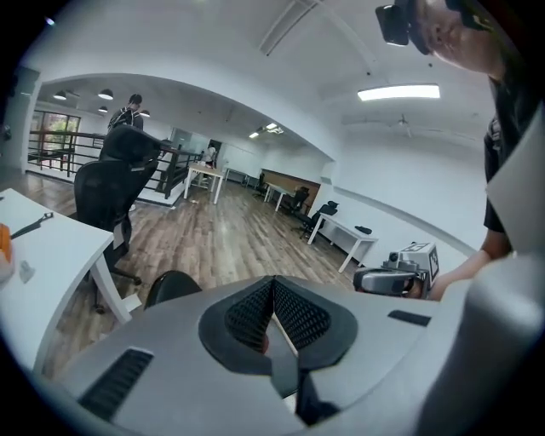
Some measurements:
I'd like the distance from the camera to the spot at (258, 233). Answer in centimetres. It's roughly 235.4cm from the lens.
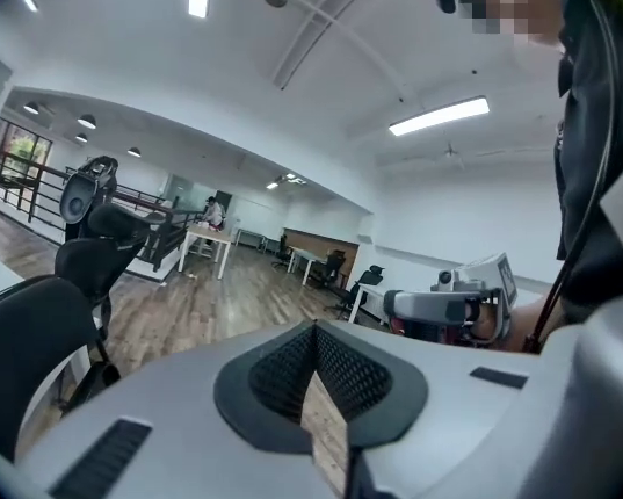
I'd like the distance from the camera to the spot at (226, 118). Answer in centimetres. It's roughly 195.8cm from the lens.
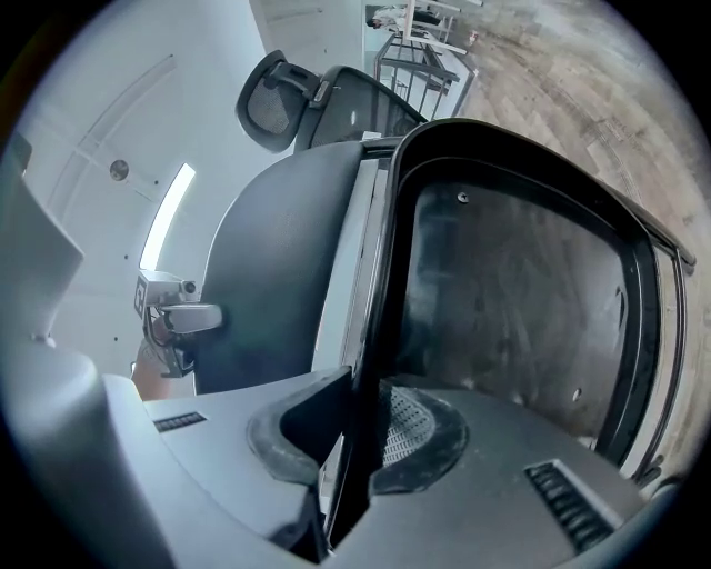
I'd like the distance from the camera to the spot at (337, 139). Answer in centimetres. It's roughly 34.5cm from the lens.
